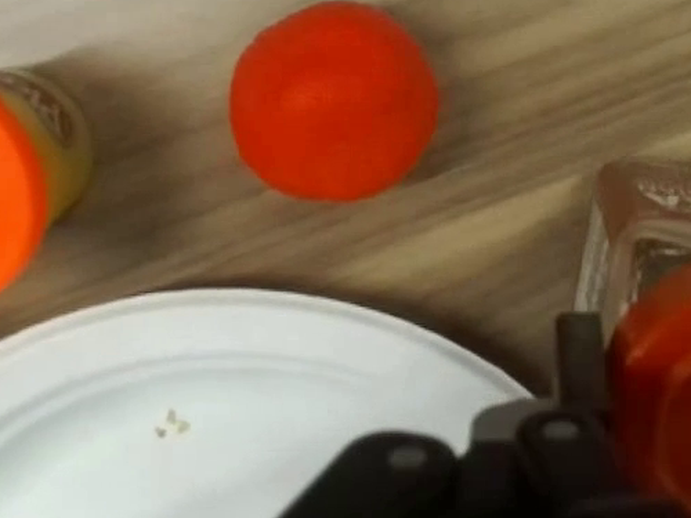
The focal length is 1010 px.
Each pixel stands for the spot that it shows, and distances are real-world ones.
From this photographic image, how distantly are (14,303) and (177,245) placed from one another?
1.70 inches

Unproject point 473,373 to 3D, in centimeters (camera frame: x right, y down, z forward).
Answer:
(3.1, 2.8, 24.7)

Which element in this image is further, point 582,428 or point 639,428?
point 639,428

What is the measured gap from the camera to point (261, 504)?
28.2 centimetres

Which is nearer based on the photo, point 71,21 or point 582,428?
point 582,428

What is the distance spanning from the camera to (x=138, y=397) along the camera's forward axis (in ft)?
0.89

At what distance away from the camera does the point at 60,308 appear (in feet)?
0.89

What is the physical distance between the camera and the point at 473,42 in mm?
242

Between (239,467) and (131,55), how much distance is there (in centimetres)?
10.8

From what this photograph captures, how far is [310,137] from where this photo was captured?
0.21 metres

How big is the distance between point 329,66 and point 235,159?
2.34 inches

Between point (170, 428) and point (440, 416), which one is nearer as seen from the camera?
point (440, 416)

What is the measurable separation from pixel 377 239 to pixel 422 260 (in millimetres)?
12

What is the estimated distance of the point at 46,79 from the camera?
25.6cm

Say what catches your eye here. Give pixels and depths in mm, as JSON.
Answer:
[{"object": "red plushy", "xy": [333, 98], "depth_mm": 204}]

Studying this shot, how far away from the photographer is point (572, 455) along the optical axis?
0.385 ft

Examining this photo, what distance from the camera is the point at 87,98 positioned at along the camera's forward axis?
0.843ft

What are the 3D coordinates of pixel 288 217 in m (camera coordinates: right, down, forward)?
(-0.013, -0.010, 0.260)
